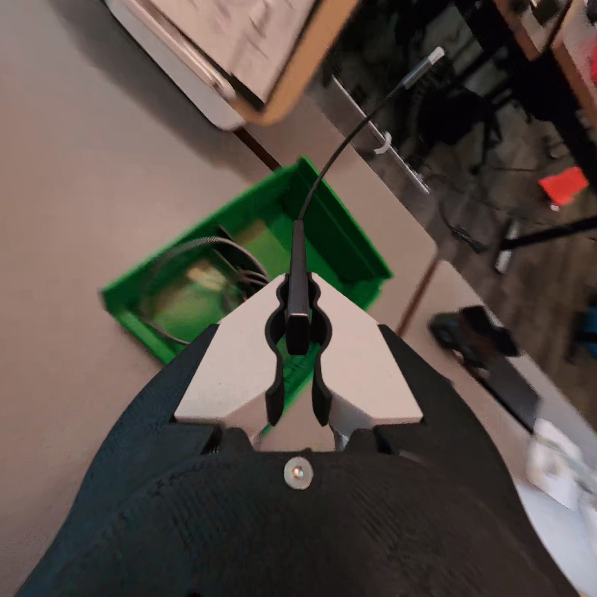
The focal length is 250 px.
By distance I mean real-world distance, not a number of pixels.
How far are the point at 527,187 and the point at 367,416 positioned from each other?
10.461 feet

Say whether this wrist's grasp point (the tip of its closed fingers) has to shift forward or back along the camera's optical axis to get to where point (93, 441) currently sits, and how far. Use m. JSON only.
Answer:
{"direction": "forward", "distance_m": 0.133}

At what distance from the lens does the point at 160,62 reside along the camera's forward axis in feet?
1.189

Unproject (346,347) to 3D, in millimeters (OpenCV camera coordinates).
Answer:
(16, 17, 84)

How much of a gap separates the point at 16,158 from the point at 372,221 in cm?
51.9

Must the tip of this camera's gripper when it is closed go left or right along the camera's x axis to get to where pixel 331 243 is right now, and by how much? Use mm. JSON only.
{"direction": "right", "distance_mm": 54}

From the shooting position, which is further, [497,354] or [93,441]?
[497,354]

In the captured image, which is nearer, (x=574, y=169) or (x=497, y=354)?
(x=497, y=354)

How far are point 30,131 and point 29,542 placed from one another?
1.473 feet

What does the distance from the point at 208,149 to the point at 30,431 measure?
0.412 meters

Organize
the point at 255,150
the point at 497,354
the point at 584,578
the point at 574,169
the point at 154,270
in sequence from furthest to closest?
the point at 574,169, the point at 584,578, the point at 497,354, the point at 255,150, the point at 154,270

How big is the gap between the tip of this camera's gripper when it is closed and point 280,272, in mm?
254

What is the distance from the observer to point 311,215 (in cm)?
38.9

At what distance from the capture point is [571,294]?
239.2cm

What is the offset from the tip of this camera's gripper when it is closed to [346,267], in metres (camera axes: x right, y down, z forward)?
(0.080, -0.037, 0.263)

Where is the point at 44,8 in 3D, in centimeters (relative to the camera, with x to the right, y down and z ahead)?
(-32.0, -36.5, 31.5)

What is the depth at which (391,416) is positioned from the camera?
0.064 meters

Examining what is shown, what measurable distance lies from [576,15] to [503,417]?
159.5 cm

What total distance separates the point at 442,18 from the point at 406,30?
89.1 cm

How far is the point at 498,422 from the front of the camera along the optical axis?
604 millimetres

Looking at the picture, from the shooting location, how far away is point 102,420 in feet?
0.954

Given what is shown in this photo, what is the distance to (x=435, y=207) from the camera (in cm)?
170.7

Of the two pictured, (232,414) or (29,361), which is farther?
(29,361)

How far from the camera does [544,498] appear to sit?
2.130 feet

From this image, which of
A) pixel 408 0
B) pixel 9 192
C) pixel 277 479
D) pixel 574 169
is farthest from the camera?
pixel 574 169

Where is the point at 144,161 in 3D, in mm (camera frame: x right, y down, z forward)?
(-210, -187, 342)

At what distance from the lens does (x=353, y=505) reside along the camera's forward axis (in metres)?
0.045
